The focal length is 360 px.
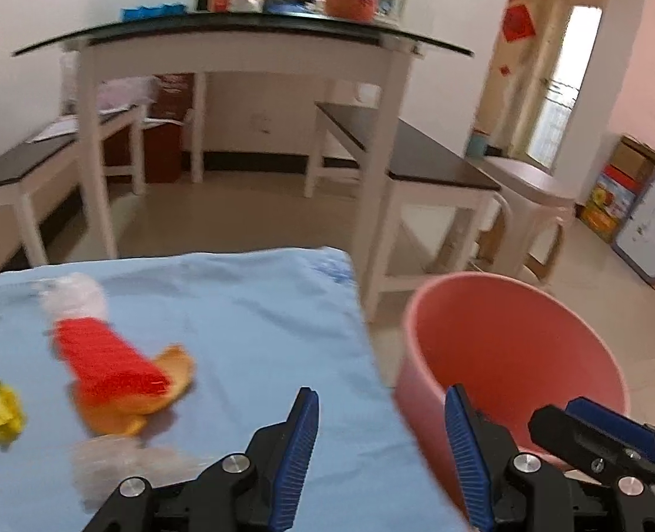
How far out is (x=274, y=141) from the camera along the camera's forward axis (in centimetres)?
180.3

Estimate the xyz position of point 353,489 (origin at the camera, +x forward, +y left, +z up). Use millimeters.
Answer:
(191, -12, -136)

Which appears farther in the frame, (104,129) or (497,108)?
(497,108)

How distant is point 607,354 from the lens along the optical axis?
26.8 centimetres

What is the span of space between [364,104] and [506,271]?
1.125 meters

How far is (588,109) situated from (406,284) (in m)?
2.197

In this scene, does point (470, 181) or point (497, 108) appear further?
point (497, 108)

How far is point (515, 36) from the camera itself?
96.53 inches

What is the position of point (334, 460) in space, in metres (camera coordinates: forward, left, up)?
(0.207, -0.001, -0.123)

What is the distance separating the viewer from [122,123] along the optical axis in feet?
3.895

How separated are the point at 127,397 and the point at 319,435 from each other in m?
0.130

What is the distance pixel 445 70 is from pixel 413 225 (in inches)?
34.89

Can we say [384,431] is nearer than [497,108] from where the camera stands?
Yes

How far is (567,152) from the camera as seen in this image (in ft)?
7.185

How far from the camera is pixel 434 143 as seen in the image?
43.08 inches

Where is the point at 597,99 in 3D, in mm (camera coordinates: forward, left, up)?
(1827, -1823, 1262)

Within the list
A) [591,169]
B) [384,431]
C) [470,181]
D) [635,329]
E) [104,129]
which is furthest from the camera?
[591,169]

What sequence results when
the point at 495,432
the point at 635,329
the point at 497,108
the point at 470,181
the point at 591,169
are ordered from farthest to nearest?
the point at 497,108 → the point at 591,169 → the point at 635,329 → the point at 470,181 → the point at 495,432

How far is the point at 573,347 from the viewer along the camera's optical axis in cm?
30.9

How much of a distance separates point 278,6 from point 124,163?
3.700ft

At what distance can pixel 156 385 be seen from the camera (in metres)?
0.205

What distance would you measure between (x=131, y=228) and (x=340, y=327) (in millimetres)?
1319

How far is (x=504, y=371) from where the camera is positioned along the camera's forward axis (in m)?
0.378
